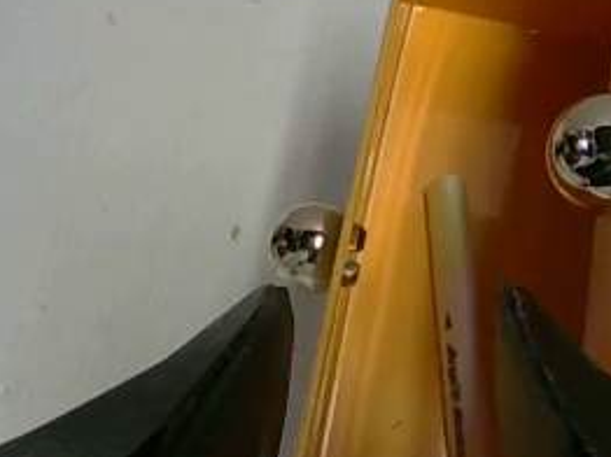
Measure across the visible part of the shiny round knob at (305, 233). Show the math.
Real size ≈ 2.1 cm
Endpoints: (295, 282), (313, 202)
Size in the image = √((313 − 295)² + (282 − 202)²) = 82 px
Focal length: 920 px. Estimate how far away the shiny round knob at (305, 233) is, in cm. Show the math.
Depth = focal length × real size ÷ size in the image = 920 × 2.1 ÷ 82 = 23.6 cm
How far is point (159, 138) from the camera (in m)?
0.393
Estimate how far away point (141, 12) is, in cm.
41.8
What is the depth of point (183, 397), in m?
0.097
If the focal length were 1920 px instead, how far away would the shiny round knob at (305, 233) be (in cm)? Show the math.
Depth = focal length × real size ÷ size in the image = 1920 × 2.1 ÷ 82 = 49.2 cm
